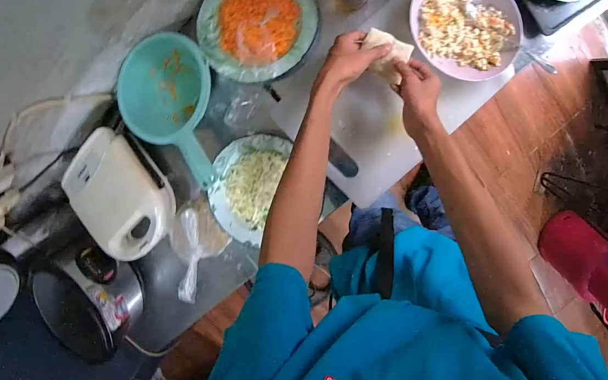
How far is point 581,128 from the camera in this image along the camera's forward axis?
1167 mm

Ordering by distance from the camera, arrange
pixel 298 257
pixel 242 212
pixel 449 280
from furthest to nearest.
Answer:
pixel 242 212
pixel 449 280
pixel 298 257

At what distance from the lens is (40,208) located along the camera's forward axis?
0.700 meters

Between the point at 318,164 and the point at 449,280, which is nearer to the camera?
the point at 318,164

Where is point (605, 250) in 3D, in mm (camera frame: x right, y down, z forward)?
(1165, 242, 909)

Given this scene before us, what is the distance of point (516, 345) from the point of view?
256 mm

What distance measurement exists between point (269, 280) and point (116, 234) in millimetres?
425

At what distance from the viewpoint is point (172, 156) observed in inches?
27.26

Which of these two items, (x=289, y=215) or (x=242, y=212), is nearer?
(x=289, y=215)

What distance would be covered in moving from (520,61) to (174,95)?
65.3cm

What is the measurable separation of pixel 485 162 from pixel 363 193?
93.5 cm

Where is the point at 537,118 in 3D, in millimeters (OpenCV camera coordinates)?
(1018, -321, 1206)

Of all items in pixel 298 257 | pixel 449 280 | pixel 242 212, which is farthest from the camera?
pixel 242 212

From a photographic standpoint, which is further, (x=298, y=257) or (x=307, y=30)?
(x=307, y=30)

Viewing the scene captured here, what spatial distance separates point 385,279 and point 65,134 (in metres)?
0.647

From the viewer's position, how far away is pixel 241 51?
0.550 metres

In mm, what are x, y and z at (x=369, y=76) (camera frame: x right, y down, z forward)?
(105, -187, 526)

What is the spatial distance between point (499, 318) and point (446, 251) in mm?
228

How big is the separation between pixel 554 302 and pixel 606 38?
4.915 ft

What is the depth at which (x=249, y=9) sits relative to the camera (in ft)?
1.728

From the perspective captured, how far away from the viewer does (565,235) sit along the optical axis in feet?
3.743

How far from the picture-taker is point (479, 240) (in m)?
0.340

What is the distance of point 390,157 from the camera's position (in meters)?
0.583
